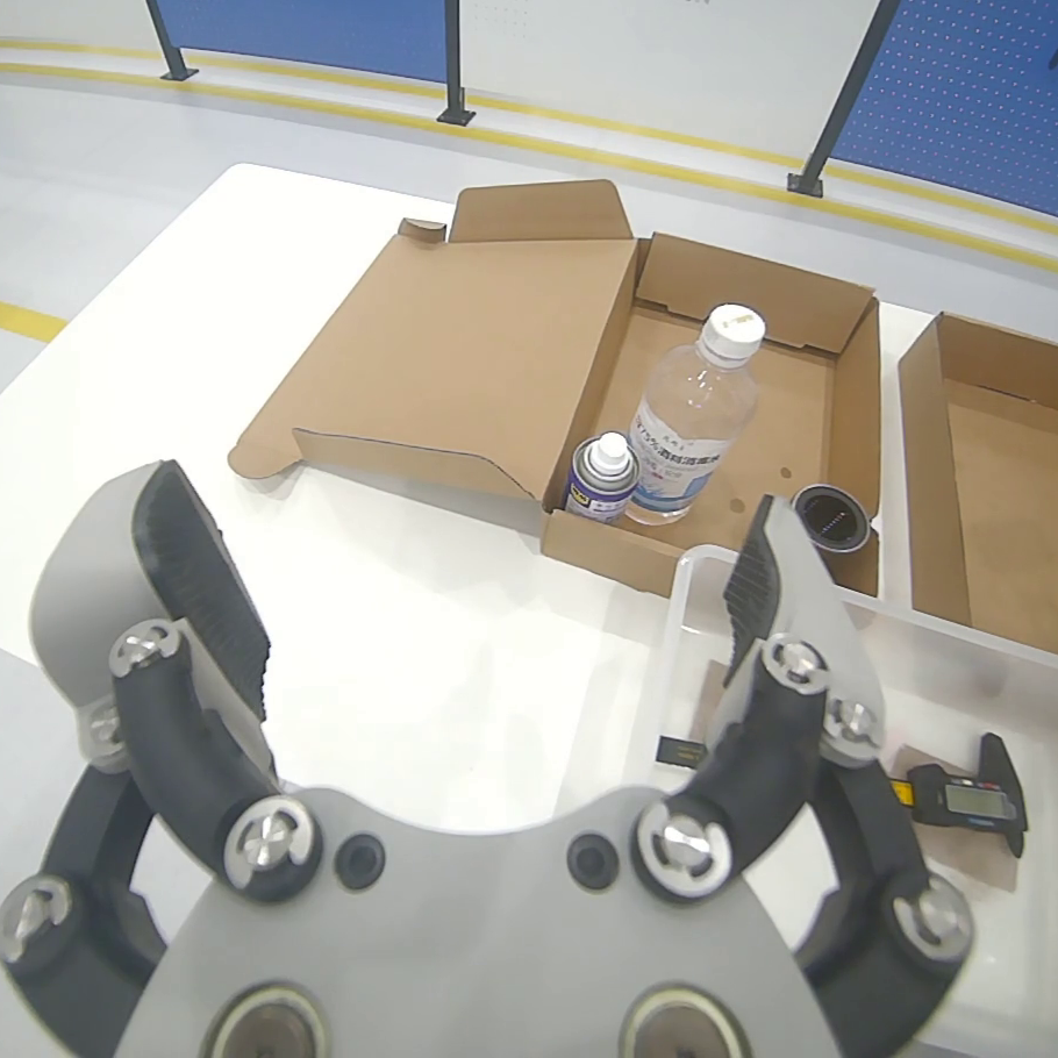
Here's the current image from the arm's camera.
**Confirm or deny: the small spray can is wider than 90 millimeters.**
no

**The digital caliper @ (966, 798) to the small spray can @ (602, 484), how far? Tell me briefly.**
About 293 millimeters apart.

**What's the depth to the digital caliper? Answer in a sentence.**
That's 314 millimeters.

